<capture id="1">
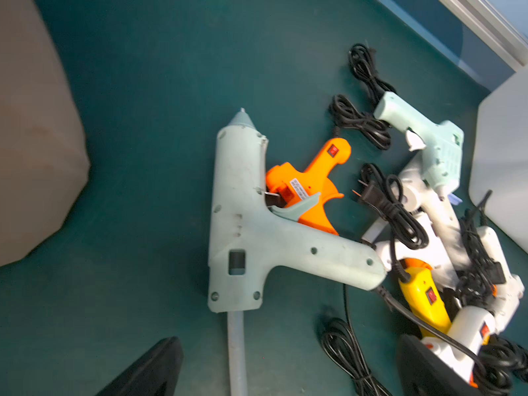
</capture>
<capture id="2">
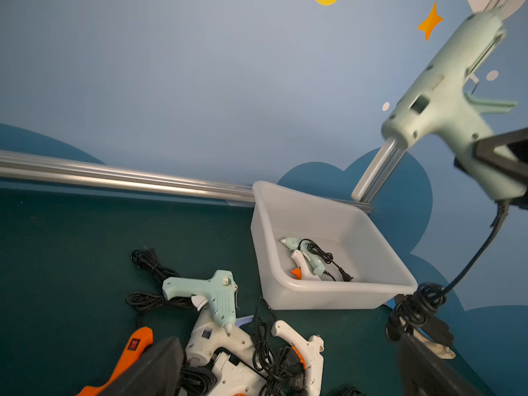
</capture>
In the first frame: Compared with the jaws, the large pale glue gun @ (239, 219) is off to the left.
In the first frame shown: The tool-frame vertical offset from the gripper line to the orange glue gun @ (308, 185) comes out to 0.014m up.
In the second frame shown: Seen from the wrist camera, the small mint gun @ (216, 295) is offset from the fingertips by 0.118m left.
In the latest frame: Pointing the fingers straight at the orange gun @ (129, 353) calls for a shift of 0.206m left and 0.190m down.
